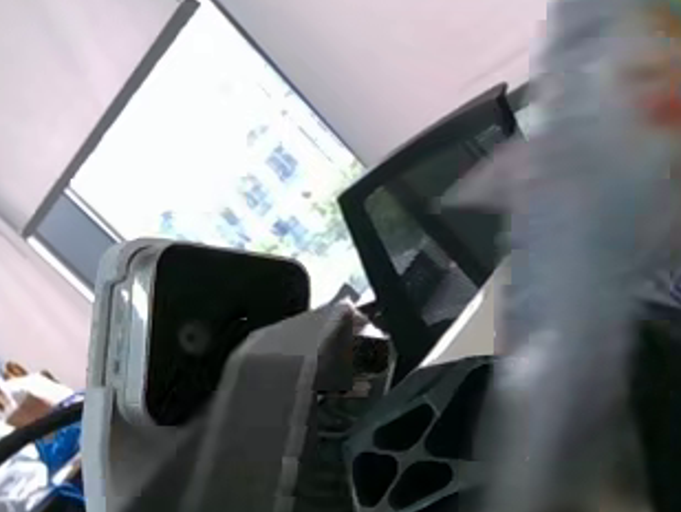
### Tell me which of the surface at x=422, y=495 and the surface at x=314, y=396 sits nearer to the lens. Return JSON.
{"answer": "surface at x=314, y=396"}

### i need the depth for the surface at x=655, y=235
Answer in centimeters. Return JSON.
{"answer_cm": 9.7}

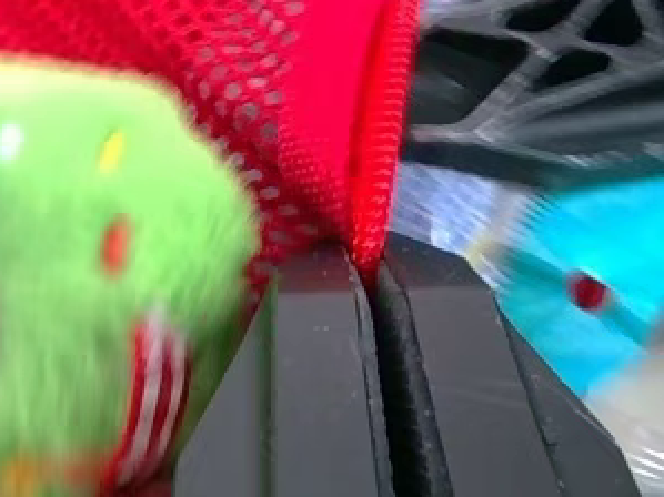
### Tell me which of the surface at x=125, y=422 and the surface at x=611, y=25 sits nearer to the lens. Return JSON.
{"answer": "surface at x=125, y=422"}

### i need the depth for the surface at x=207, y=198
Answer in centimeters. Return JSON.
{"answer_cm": 9.0}

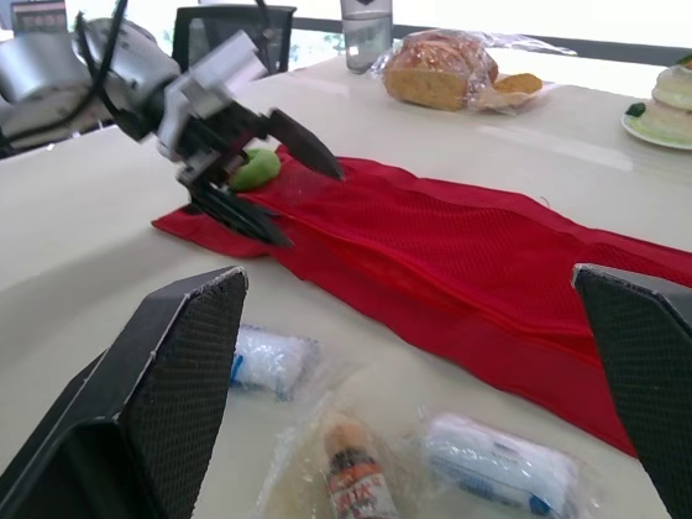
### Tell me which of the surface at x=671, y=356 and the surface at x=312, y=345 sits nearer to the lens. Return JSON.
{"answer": "surface at x=671, y=356"}

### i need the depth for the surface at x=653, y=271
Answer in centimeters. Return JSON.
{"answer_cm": 31.7}

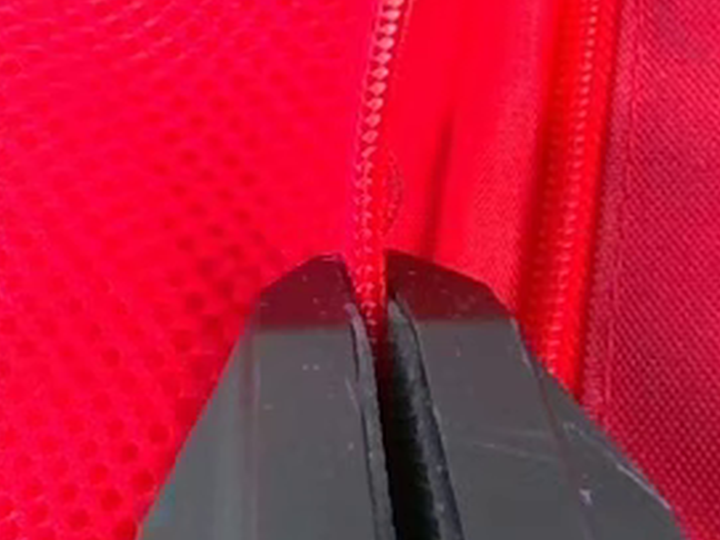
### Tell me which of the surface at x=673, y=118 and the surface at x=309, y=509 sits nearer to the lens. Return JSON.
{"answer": "surface at x=309, y=509"}

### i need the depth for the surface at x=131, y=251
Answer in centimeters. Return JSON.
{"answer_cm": 10.9}

